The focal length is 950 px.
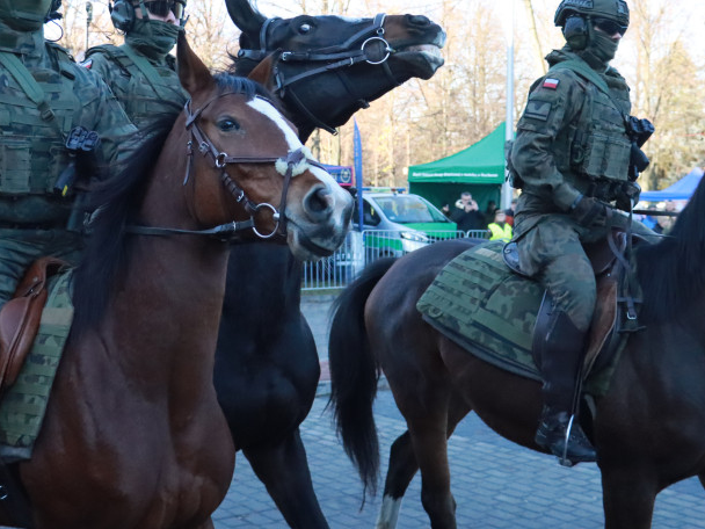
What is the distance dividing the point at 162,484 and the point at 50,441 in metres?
0.40

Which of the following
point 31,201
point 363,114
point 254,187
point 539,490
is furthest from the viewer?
point 363,114

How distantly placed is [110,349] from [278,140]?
36.7 inches

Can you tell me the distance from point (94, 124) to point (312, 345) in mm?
1452

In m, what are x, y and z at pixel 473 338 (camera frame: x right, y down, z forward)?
(0.64, 0.39, 5.08)

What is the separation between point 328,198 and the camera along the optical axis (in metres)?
2.79

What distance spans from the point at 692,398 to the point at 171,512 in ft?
7.83

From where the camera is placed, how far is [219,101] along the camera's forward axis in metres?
3.11

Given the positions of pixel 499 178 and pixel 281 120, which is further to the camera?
pixel 499 178

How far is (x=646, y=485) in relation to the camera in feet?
14.2

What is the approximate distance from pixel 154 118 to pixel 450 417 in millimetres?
3177

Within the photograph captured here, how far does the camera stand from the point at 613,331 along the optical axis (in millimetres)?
4460

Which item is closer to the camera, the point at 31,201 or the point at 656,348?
the point at 31,201

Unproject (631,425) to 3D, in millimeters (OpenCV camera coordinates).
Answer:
(1256, 721, 4360)

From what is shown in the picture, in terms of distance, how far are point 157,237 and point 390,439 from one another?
5962 mm

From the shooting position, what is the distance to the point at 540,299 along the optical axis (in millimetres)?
4909

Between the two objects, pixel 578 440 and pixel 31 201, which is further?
pixel 578 440

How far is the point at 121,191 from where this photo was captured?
3.21 metres

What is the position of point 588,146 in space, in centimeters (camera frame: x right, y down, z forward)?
(119, -59, 478)

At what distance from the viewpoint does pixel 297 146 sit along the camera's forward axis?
2942 millimetres

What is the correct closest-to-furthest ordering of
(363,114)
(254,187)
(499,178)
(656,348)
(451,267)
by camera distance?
(254,187)
(656,348)
(451,267)
(499,178)
(363,114)

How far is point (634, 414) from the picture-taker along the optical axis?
14.3 feet

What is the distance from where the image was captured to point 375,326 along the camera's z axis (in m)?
6.00
